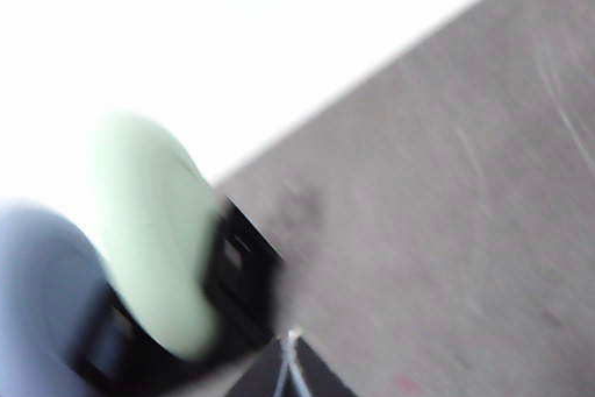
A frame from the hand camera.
Input: State the distance between the gripper fingertips and the blue plate at x=33, y=316.
[a] 67cm
[b] 36cm
Output: b
Input: Depth of the green plate at x=159, y=234 from the viewer?
[a] 36cm
[b] 20cm
[c] 65cm
Output: a
Input: Is the green plate at x=159, y=234 positioned to the left or right of the gripper in this frame?
[a] right
[b] left
Output: b
